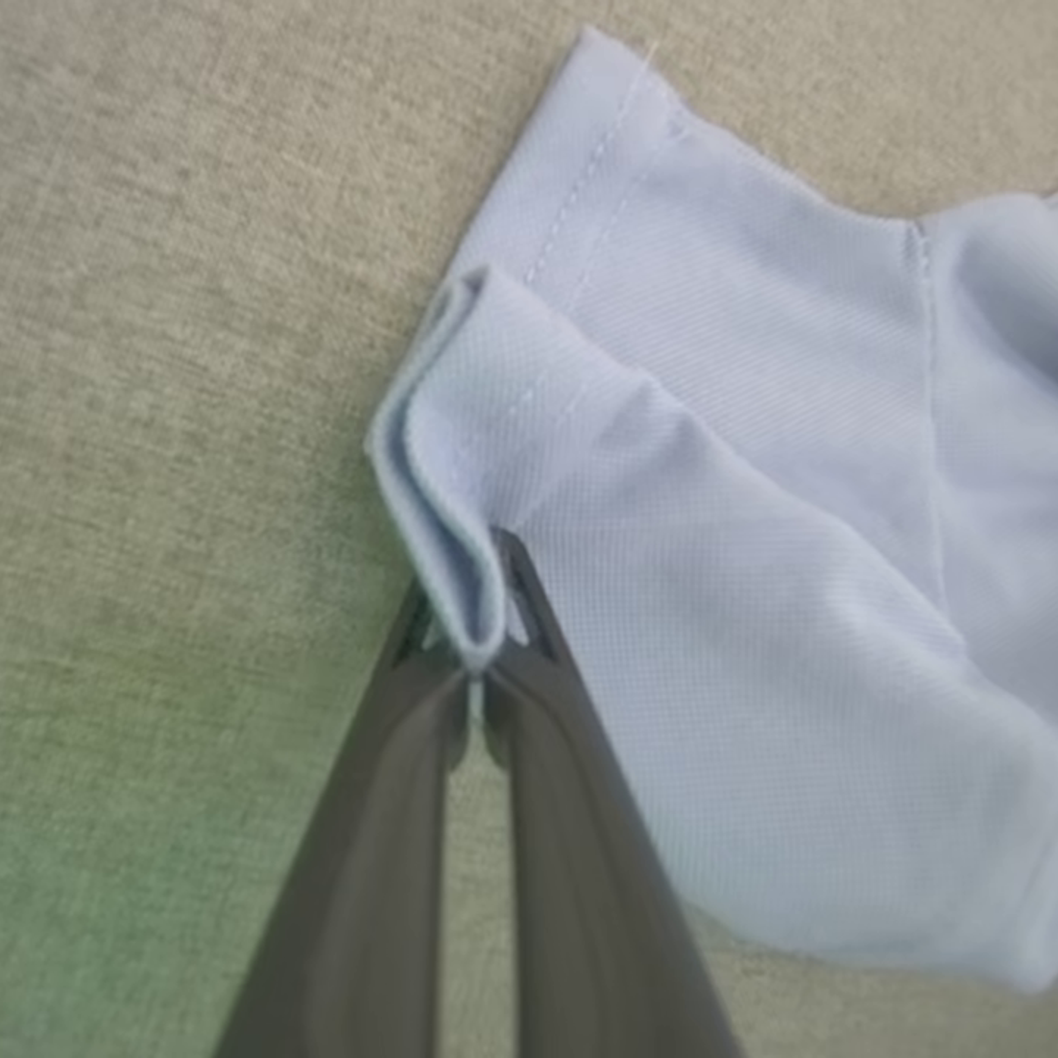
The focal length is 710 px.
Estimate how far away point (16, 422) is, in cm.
8.6
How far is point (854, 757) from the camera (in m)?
0.11
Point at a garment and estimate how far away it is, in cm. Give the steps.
Location: (936, 472)
Edge pixels: (861, 962), (907, 221)
Apparent size = √((907 - 861)² + (962 - 221)²) = 742 px
Real size ≈ 12.5 cm
Distance from the camera = focal length · real size / apparent size = 710 · 12.5 / 742 = 12.0 cm
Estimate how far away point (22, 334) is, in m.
0.09
